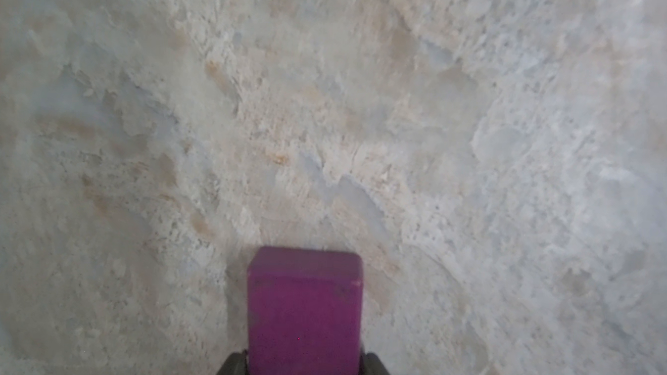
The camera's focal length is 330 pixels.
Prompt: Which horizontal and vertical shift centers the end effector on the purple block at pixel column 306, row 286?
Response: 0.0 centimetres to the right, 3.1 centimetres up

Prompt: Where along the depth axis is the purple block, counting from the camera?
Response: roughly 7.9 centimetres

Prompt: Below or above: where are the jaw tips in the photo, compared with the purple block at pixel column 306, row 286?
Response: below

